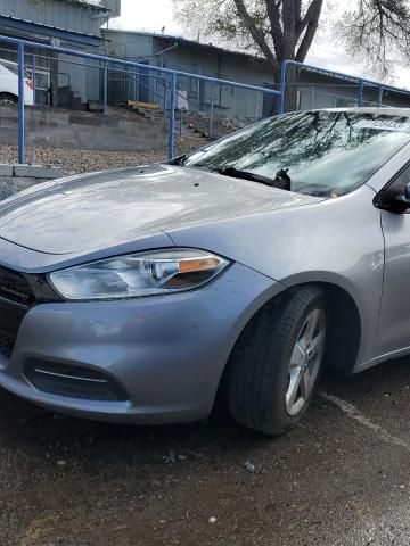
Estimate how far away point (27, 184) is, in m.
5.852
